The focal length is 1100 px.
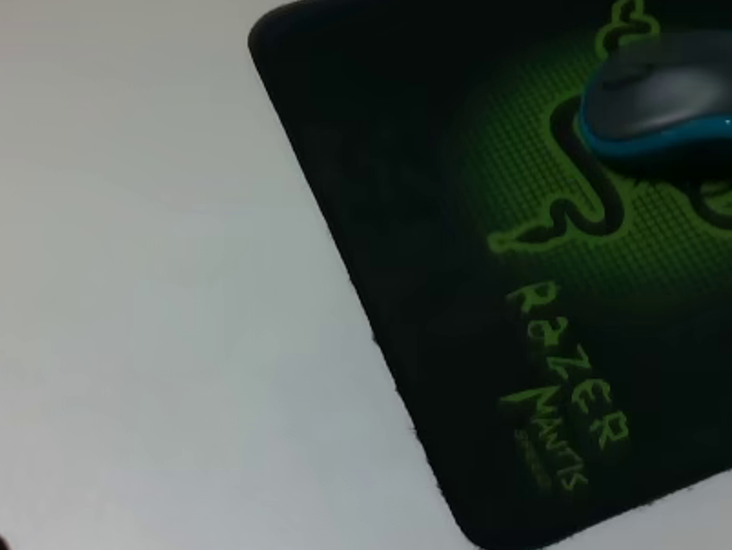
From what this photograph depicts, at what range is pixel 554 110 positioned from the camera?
0.46 m

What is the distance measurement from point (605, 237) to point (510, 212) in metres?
0.04

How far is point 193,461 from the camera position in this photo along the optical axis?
396 millimetres

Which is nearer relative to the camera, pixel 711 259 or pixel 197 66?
pixel 711 259

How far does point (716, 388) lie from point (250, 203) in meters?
0.20

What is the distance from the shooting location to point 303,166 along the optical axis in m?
0.46

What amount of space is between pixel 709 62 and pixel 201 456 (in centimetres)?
23.9

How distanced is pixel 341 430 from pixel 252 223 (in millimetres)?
103

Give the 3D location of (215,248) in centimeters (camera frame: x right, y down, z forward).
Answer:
(-6.0, -1.0, 44.8)

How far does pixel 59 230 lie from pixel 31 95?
79 millimetres

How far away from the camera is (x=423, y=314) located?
16.35 inches

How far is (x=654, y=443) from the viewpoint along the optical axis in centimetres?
37.2

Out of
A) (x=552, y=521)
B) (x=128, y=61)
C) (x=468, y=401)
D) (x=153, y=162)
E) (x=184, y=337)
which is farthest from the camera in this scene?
(x=128, y=61)

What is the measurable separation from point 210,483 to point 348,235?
0.11 m

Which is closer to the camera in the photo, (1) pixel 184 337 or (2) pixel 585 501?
(2) pixel 585 501

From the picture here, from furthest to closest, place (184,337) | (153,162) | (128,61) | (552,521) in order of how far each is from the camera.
(128,61)
(153,162)
(184,337)
(552,521)

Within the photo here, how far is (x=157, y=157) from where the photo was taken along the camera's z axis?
47.8 centimetres

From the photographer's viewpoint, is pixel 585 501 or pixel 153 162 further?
pixel 153 162

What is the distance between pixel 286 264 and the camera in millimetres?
438

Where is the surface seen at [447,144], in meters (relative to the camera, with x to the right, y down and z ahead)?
(0.034, -0.054, 0.460)

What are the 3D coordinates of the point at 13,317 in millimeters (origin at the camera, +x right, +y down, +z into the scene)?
(-136, 17, 441)

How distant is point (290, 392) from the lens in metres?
0.41

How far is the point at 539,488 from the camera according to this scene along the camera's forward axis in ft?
1.21
